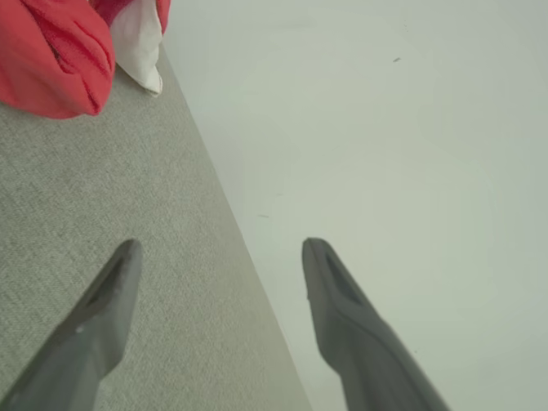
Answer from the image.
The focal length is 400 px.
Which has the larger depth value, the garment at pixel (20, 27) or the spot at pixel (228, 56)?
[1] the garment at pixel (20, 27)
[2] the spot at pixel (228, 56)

2

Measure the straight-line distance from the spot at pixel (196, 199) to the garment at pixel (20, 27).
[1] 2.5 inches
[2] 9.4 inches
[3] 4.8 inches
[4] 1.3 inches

2

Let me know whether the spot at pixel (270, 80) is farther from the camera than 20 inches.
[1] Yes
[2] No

1

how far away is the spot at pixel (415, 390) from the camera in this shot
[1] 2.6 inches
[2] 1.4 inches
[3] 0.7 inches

1

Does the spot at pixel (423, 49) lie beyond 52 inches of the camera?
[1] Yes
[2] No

2

